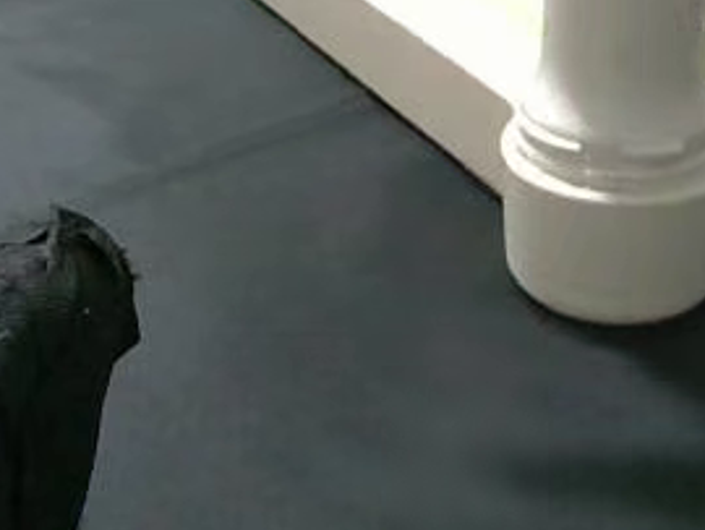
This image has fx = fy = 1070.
How far would I have to move to get from the surface at x=124, y=191 to the surface at x=267, y=390 in a straight line? Don't use digits.
Eleven centimetres.
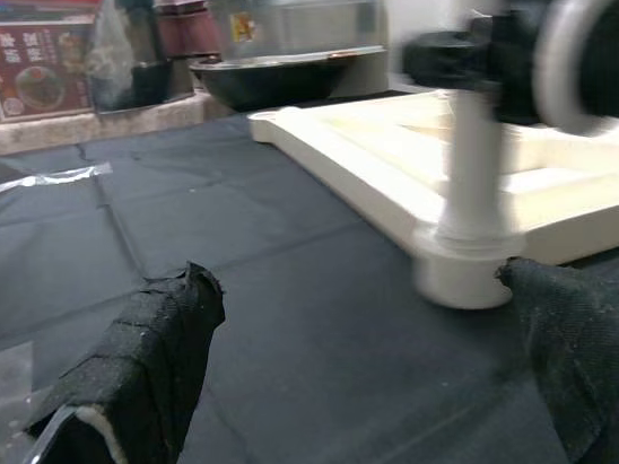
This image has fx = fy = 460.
How far would I have to move to get from the surface at x=185, y=251 to the surface at x=394, y=250 in a straight line? Don't use digits.
Seventeen centimetres.
